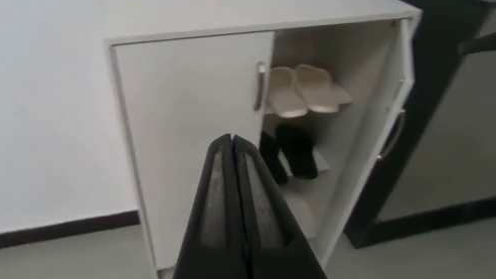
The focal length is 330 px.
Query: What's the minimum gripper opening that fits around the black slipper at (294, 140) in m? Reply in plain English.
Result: The true width of the black slipper at (294, 140) is 0.085 m.
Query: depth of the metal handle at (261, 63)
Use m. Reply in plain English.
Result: Judging by eye, the metal handle at (261, 63) is 0.508 m from the camera.
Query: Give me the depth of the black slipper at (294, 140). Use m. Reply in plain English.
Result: The distance from the camera to the black slipper at (294, 140) comes out to 0.878 m.
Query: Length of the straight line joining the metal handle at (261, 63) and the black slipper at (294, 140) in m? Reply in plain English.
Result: The black slipper at (294, 140) lies at a distance from the metal handle at (261, 63) of about 0.411 m.
